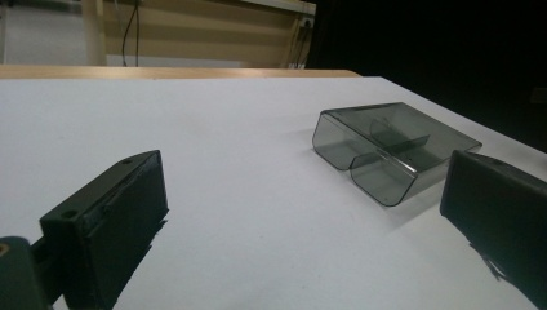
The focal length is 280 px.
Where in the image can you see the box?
(394,146)

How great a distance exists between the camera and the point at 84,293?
5.9cm

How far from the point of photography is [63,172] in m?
0.212

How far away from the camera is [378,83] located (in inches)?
27.26

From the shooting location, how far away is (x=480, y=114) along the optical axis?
37.65 inches

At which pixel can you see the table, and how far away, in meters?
[226,160], 0.278 meters

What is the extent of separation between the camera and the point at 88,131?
0.262 meters

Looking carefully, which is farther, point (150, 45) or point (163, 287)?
point (150, 45)

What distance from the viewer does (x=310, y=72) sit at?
0.702 m

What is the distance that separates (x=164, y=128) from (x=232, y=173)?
0.318 feet

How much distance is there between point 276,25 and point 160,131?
173.9cm

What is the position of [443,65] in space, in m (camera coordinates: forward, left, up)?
(1.056, -0.645, 0.341)

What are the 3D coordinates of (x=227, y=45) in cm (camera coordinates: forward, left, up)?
(169.7, 27.8, 66.3)

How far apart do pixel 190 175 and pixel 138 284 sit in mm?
105

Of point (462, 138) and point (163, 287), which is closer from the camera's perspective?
point (163, 287)

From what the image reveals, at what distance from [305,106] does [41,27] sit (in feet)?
8.694

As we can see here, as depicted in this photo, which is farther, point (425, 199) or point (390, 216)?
point (425, 199)

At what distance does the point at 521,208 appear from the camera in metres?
0.069

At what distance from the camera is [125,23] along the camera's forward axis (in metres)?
1.323
